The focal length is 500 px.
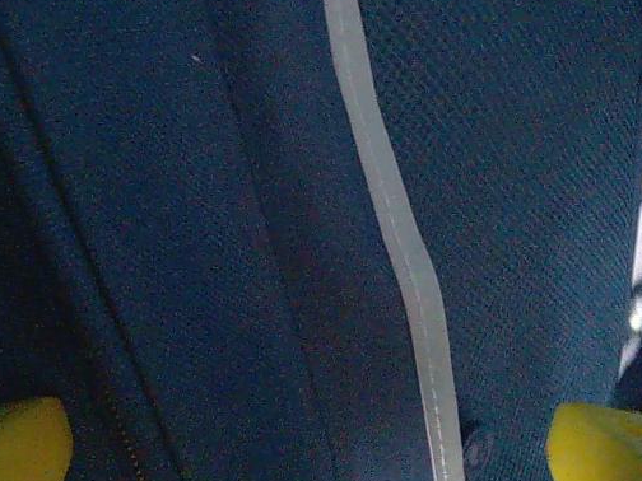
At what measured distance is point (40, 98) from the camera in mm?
75

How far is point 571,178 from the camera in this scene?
145mm

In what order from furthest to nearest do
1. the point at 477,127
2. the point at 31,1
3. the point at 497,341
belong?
the point at 497,341 > the point at 477,127 > the point at 31,1

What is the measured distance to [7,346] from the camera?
0.08m

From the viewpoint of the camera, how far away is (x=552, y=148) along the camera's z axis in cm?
13.9

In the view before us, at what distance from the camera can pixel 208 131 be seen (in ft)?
0.30

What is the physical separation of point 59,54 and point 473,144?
0.09 meters

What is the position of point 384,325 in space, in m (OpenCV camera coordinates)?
(0.015, 0.021, 0.123)

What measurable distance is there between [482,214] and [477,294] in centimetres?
2.2

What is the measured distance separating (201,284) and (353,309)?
39mm

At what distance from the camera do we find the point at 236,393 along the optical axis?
104 mm

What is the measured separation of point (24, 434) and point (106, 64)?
0.06 m

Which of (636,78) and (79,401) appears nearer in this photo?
(79,401)

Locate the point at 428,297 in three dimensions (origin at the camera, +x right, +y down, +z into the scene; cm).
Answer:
(2.7, 1.4, 12.6)

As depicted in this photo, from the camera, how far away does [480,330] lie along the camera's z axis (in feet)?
0.46

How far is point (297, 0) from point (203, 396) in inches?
3.15

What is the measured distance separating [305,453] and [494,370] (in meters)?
0.06

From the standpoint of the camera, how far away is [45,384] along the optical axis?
8.7 cm

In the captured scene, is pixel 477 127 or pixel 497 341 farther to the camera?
pixel 497 341

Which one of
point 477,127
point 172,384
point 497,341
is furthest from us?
point 497,341

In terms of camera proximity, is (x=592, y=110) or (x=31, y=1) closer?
(x=31, y=1)

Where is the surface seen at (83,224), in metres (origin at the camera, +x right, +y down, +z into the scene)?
(-0.040, -0.003, 0.081)

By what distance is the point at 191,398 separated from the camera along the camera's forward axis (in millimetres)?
98
